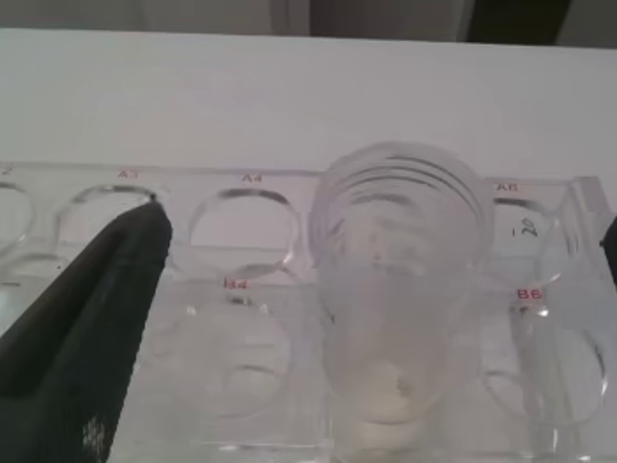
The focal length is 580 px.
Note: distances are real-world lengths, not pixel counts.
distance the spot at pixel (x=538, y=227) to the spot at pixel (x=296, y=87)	0.171 m
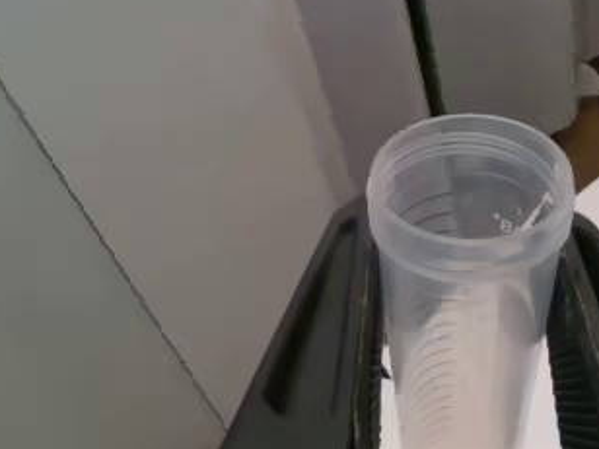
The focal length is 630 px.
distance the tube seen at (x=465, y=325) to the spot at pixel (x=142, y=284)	1.066 m
